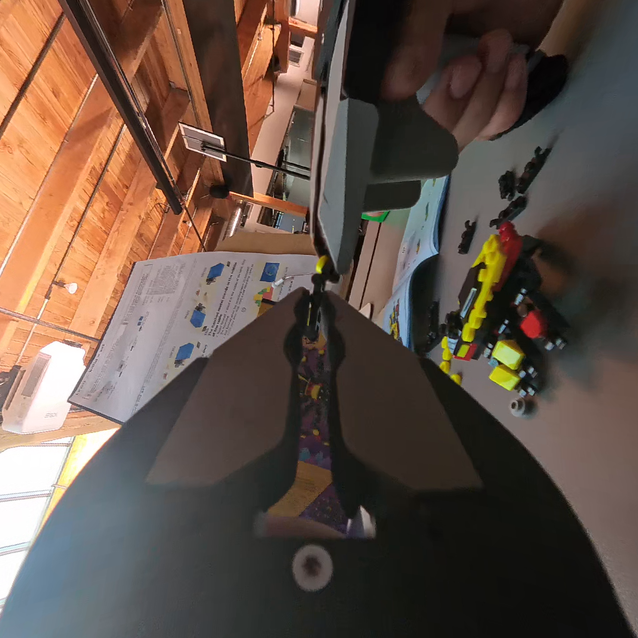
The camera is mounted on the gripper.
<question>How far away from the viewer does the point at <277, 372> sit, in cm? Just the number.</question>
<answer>9.0</answer>
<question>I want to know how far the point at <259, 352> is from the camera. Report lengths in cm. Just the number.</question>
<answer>9.7</answer>
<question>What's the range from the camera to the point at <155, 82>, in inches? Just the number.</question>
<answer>184.0</answer>
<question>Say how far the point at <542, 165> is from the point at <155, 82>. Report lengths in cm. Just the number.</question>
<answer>590.2</answer>
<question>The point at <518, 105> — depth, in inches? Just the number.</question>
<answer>6.8</answer>
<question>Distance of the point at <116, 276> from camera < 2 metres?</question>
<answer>no</answer>
